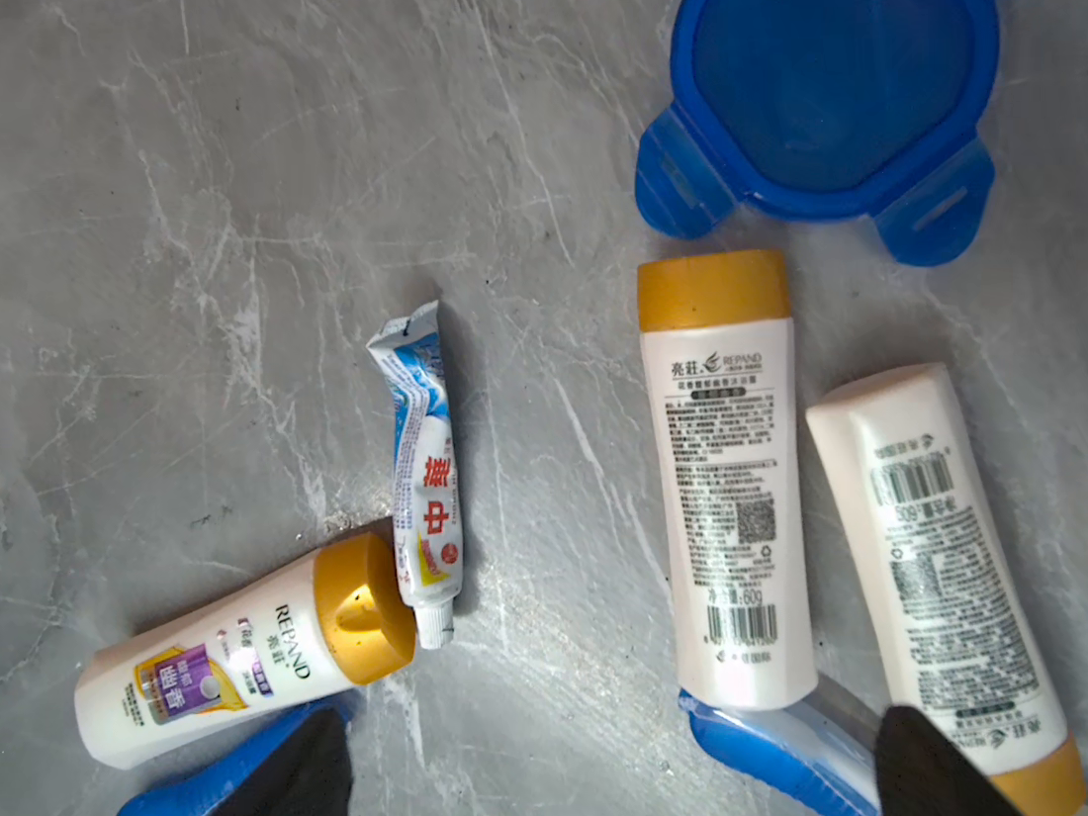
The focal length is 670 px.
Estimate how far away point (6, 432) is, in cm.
25.2
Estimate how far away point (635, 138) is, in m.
0.20
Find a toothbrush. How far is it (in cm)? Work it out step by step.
Pixel: (794, 771)
Endpoints: (777, 789), (824, 714)
Size in the image = sqrt((824 - 777)^2 + (789 - 714)^2) = 89 px
True size: about 2.5 cm
Distance = focal length * true size / size in the image = 670 * 2.5 / 89 = 18.8 cm
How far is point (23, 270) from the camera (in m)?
0.24
